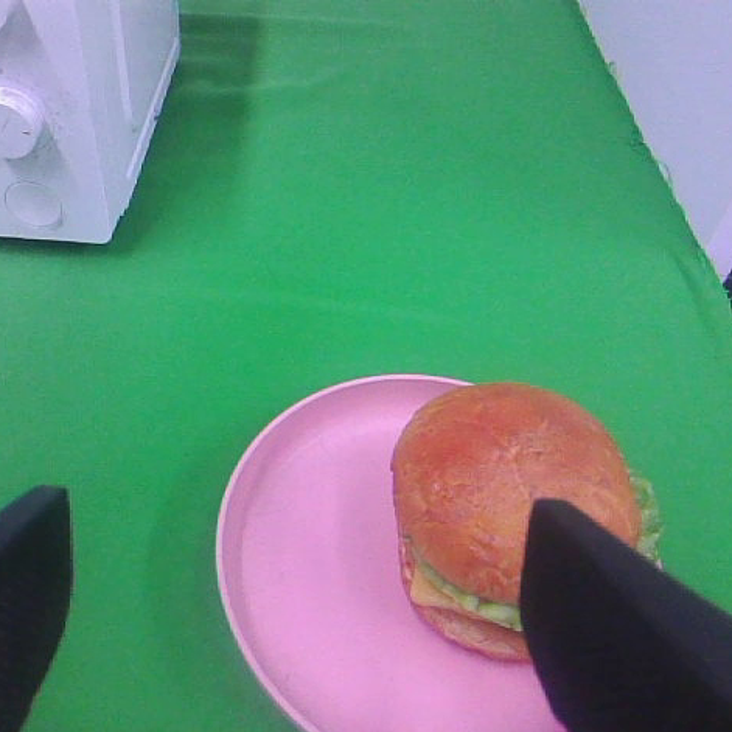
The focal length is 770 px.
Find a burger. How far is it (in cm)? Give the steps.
Pixel: (487, 449)
Edges: (404, 587), (607, 431)
Apparent span = sqrt((607 - 404)^2 + (587 - 431)^2) = 256 px
Real span: about 11.2 cm
Depth = focal length * real span / apparent span = 770 * 11.2 / 256 = 33.7 cm
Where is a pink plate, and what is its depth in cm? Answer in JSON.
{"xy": [331, 637], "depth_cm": 35.3}
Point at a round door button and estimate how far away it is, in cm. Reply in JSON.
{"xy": [6, 125], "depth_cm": 44.6}
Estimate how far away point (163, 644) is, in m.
0.355
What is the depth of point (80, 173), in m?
0.488
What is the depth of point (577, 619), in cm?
10.1
